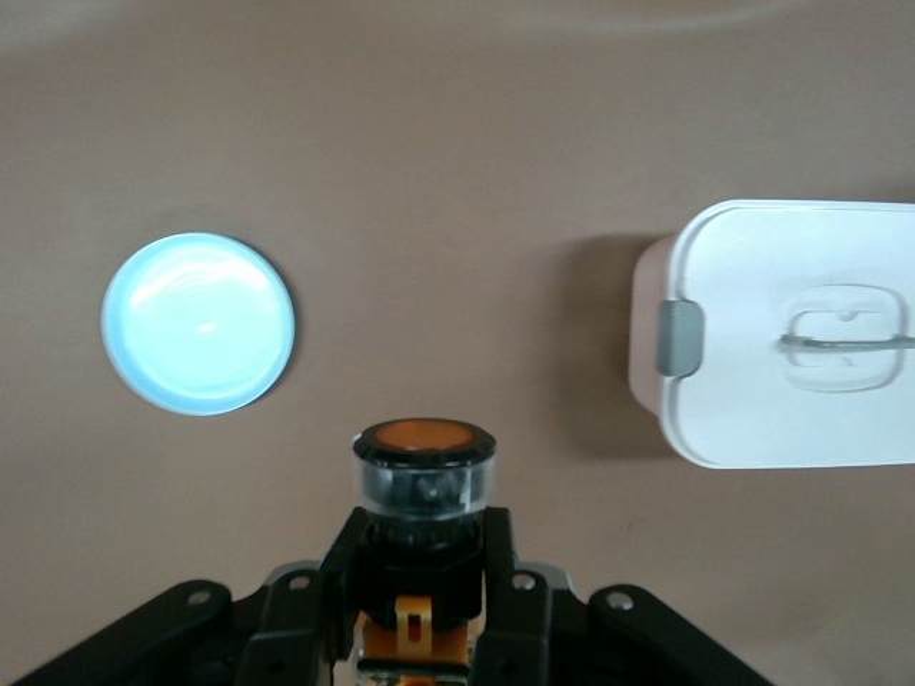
For a 10 cm opening, is the blue plate narrow enough? Format: JSON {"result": false}
Depth of the switch from the viewer? Use cm. Format: JSON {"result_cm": 13.2}
